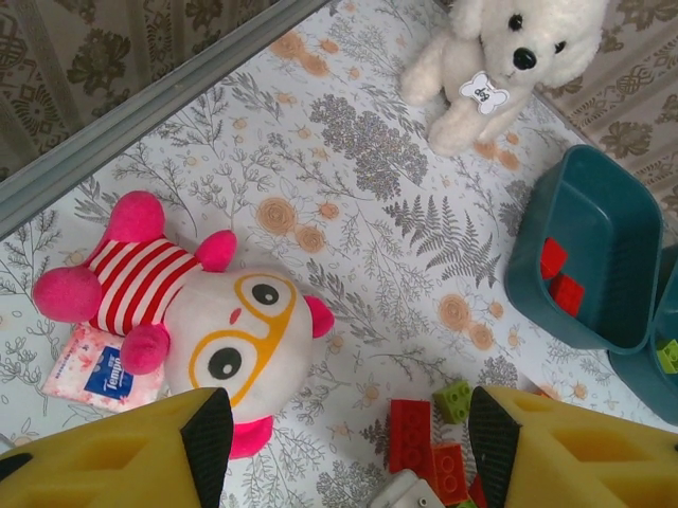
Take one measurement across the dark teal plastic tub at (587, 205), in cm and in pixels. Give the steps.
Physical size ≈ 17.0 cm
Opposite edges: (521, 227), (656, 270)
Apparent size = √((656 − 521)² + (270 − 227)²) = 142 px
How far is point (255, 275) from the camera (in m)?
0.32
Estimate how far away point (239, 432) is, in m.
0.29
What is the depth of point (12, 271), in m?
0.32
